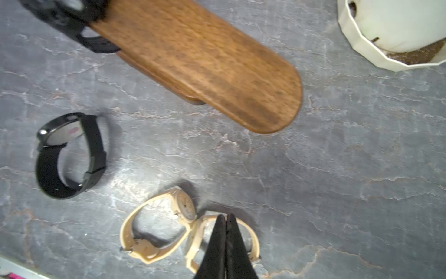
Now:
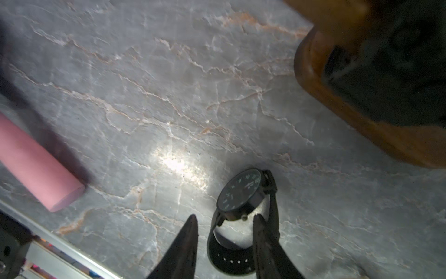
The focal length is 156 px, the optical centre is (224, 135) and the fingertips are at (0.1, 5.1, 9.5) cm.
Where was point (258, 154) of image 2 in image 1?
[96, 110]
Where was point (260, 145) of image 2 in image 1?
[98, 103]
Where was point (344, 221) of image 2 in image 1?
[163, 151]
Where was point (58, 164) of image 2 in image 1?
out of view
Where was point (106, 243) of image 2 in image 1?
out of view
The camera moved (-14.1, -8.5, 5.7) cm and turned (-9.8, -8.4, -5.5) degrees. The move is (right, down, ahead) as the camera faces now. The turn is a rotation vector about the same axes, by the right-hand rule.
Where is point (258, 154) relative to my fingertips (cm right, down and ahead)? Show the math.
In image 1: (96, 110)
Lens distortion: small
Without the rotation = (96, 110) rotated by (9.8, 8.4, 5.5) degrees = (130, 75)
Shift in x = 130 - 258 = -128 px
Pixels from centre = 130 - 224 = -94 px
Depth = (focal length × move right - pixels from centre × move ahead) / shift = (156 × (-14.1) - (-94) × 5.7) / (-128) = (-2199.6 - (-535.8)) / (-128) = -1663.8 / (-128) = 13.0 cm
Right of the camera = (x - centre x) × depth / focal length = (258 - 224) × 13.0 / 156 = 2.8 cm
Down from the camera = (y - centre y) × depth / focal length = (154 - 135) × 13.0 / 156 = 1.6 cm
From the fingertips = (right, down, depth) - fingertips = (2.8, 1.6, 13.0) - (0.1, 5.1, 9.5) = (2.7, -3.5, 3.5) cm
Is that point where the fingertips would close? no
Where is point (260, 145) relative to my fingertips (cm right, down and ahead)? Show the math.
In image 1: (98, 103)
Lens distortion: small
Without the rotation = (98, 103) rotated by (9.8, 8.4, 5.5) degrees = (131, 68)
Shift in x = 131 - 260 = -129 px
Pixels from centre = 131 - 224 = -93 px
Depth = (focal length × move right - pixels from centre × move ahead) / shift = (156 × (-14.1) - (-93) × 5.7) / (-129) = (-2199.6 - (-530.1)) / (-129) = -1669.5 / (-129) = 12.9 cm
Right of the camera = (x - centre x) × depth / focal length = (260 - 224) × 12.9 / 156 = 3.0 cm
Down from the camera = (y - centre y) × depth / focal length = (145 - 135) × 12.9 / 156 = 0.8 cm
From the fingertips = (right, down, depth) - fingertips = (3.0, 0.8, 12.9) - (0.1, 5.1, 9.5) = (2.9, -4.3, 3.4) cm
Is that point where the fingertips would close? no
